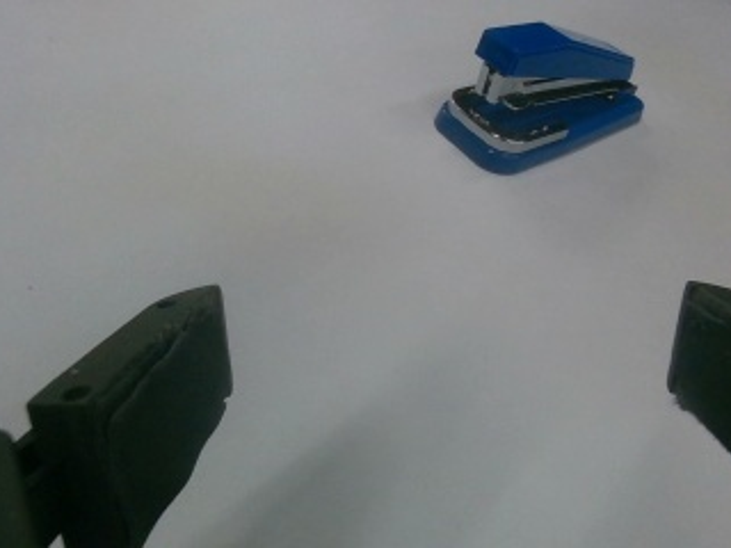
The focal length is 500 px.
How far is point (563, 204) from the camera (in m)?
0.239
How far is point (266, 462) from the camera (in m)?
0.138
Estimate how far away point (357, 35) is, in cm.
32.7
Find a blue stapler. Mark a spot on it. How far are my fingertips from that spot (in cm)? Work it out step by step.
Where the fingertips would meet: pixel (442, 307), depth ~ 11.4 cm
Blue stapler: pixel (549, 99), depth ~ 25.4 cm
Forward = object depth - fingertip depth = 25.4 - 11.4 = 14.0 cm
Right of the fingertips ~ 6.7 cm
Down from the fingertips ~ -9.7 cm
Total distance = sqrt(forward**2 + right**2 + down**2) = sqrt(14.0**2 + 6.7**2 + (-9.7)**2) = 18.3 cm
